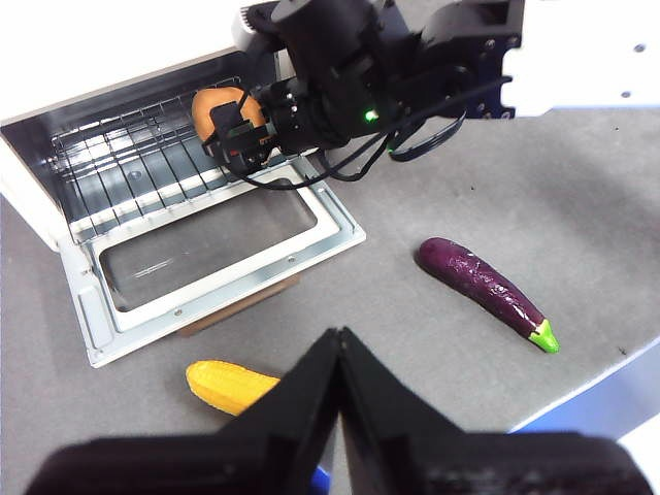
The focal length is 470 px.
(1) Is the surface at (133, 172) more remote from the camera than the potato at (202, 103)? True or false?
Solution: True
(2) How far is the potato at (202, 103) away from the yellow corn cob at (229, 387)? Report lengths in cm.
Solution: 27.5 centimeters
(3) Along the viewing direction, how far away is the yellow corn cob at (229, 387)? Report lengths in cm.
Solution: 41.9 centimeters
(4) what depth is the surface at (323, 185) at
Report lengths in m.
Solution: 0.567 meters
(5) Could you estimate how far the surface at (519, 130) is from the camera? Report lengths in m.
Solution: 0.654 meters
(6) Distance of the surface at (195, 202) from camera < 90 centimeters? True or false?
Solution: True
